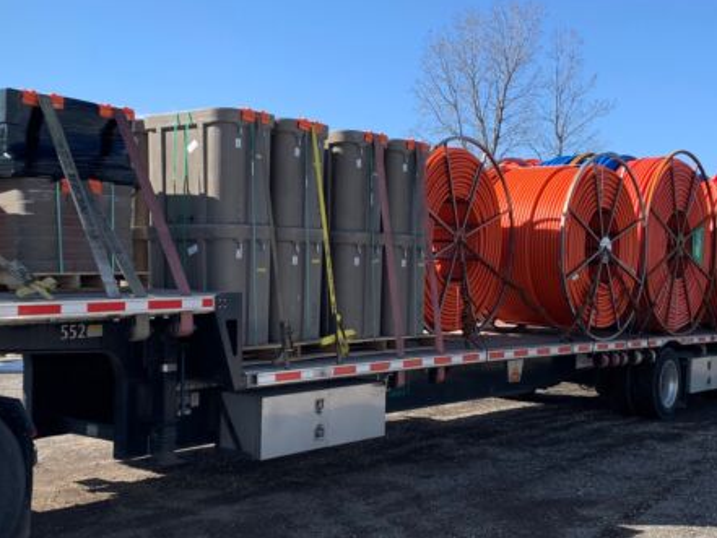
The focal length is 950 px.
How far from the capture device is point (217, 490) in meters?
7.53

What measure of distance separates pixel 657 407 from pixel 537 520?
5.62 metres

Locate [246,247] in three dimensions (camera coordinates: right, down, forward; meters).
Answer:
(-0.82, -0.15, 6.87)

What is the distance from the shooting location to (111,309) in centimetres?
562

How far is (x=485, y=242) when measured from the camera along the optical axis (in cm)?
1003

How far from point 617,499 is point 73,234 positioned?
471 cm

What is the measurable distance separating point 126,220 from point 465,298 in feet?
13.9

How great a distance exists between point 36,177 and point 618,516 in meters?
4.81

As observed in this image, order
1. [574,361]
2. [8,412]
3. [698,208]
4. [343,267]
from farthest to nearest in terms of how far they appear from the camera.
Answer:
[698,208]
[574,361]
[343,267]
[8,412]

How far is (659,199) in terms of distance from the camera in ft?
39.5

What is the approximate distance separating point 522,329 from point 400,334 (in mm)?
3543

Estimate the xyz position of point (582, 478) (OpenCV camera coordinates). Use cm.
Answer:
(195, 183, 847)

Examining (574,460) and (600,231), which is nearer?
(574,460)

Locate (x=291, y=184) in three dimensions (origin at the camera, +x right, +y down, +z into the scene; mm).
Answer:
(-513, -648, 7259)

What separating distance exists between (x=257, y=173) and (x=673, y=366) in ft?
24.8

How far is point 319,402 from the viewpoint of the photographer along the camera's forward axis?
7.18 meters

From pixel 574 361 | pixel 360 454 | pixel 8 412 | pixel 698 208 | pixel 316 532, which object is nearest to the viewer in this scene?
pixel 8 412

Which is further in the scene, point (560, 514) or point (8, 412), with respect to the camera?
point (560, 514)

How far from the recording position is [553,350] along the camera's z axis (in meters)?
10.00

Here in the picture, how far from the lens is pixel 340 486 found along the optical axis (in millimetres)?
7780

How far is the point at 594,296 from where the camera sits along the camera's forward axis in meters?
10.8

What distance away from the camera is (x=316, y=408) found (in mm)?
7152
